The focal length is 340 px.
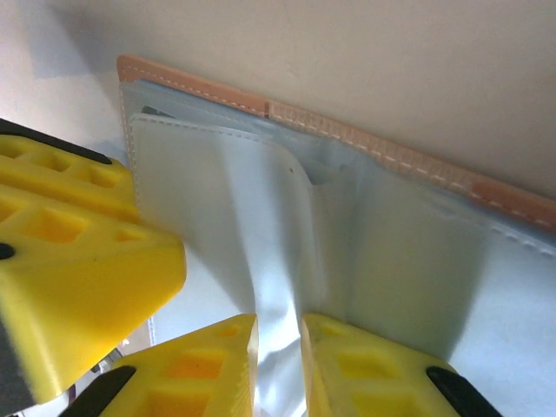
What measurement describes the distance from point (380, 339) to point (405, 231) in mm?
27

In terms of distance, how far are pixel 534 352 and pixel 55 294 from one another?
0.09 metres

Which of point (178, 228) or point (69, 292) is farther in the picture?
point (178, 228)

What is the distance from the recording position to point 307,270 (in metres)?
0.08

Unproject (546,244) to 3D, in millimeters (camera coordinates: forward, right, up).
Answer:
(50, 40, -5)

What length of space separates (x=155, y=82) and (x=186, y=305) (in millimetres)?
68

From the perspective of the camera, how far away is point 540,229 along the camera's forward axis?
5.1 cm

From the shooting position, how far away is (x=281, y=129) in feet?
0.24

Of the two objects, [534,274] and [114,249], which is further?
[114,249]

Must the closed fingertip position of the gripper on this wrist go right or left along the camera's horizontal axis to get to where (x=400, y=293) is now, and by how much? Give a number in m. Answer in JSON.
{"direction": "right", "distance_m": 0.023}

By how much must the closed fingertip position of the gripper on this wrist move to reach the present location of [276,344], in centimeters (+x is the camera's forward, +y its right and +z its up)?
(0.1, -0.1, -0.4)

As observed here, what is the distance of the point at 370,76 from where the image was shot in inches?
2.37

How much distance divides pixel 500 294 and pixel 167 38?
0.323 ft

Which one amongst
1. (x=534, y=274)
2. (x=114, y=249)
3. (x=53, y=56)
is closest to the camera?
(x=534, y=274)

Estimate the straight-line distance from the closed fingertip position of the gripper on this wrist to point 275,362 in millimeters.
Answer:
12

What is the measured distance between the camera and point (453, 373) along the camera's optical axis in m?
0.06

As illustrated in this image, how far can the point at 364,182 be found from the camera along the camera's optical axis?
0.06 metres

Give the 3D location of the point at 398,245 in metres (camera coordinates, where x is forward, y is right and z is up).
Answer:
(0.065, 0.023, -0.007)

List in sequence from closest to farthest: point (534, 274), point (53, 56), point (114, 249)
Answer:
point (534, 274)
point (114, 249)
point (53, 56)

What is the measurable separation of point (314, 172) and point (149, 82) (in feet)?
0.19

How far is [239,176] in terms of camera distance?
0.254ft

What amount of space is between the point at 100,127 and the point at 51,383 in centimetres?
10.3

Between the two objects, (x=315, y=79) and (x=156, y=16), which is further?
(x=156, y=16)

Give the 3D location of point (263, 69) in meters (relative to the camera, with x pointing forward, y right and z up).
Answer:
(0.075, -0.003, 0.031)

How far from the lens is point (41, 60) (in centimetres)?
15.7

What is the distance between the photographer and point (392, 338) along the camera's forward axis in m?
0.07

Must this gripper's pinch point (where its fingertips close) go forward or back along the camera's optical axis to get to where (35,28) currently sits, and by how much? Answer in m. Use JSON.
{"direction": "forward", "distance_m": 0.055}
